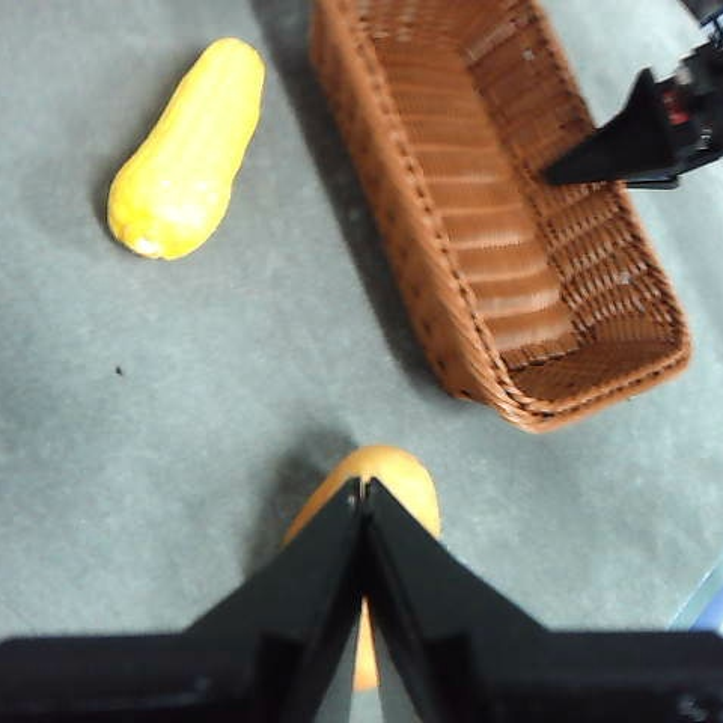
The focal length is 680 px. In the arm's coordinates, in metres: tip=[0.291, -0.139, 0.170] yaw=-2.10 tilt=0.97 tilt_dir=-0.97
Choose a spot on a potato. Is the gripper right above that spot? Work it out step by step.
Potato: pixel (393, 470)
Where the gripper would land: (134, 608)
Offset right in the image ~ 0.082 m
Offset up in the image ~ 0.052 m
Image right, in the arm's axes = (cos(yaw), sin(yaw)) = (cos(-2.10), sin(-2.10)) = (-0.505, -0.863)
Image up, in the arm's axes = (-sin(yaw), cos(yaw)) = (0.863, -0.505)
Move = offset right * image right + offset up * image up = 0.082 * (-0.505, -0.863) + 0.052 * (0.863, -0.505) = (0.003, -0.097) m
Target = tip + move = (0.291, -0.139) + (0.003, -0.097) = (0.294, -0.236) m
Distance to move = sqrt(0.003**2 + (-0.097)**2) = 0.097 m
Lined up (within 0.02 m)? 0.097 >= 0.02, so no
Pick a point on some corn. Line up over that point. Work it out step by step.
Corn: pixel (189, 148)
Where the gripper would land: (134, 608)
Offset right in the image ~ -0.018 m (measured in the arm's xy plane; from this camera angle, the point appears right of the landing spot)
Offset up in the image ~ 0.179 m
Image right, in the arm's axes = (cos(yaw), sin(yaw)) = (cos(-2.10), sin(-2.10)) = (-0.505, -0.863)
Image up, in the arm's axes = (-sin(yaw), cos(yaw)) = (0.863, -0.505)
Move = offset right * image right + offset up * image up = -0.018 * (-0.505, -0.863) + 0.179 * (0.863, -0.505) = (0.164, -0.075) m
Target = tip + move = (0.291, -0.139) + (0.164, -0.075) = (0.455, -0.214) m
Distance to move = sqrt(0.164**2 + (-0.075)**2) = 0.180 m
Already lined up (within 0.02 m)? 0.180 >= 0.02, so no
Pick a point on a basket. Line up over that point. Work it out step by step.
Basket: pixel (502, 196)
Where the gripper would land: (134, 608)
Offset right in the image ~ 0.195 m
Offset up in the image ~ 0.272 m
Image right, in the arm's axes = (cos(yaw), sin(yaw)) = (cos(-2.10), sin(-2.10)) = (-0.505, -0.863)
Image up, in the arm's axes = (-sin(yaw), cos(yaw)) = (0.863, -0.505)
Move = offset right * image right + offset up * image up = 0.195 * (-0.505, -0.863) + 0.272 * (0.863, -0.505) = (0.136, -0.306) m
Target = tip + move = (0.291, -0.139) + (0.136, -0.306) = (0.427, -0.445) m
Distance to move = sqrt(0.136**2 + (-0.306)**2) = 0.335 m
Already lined up (within 0.02 m)? 0.335 >= 0.02, so no
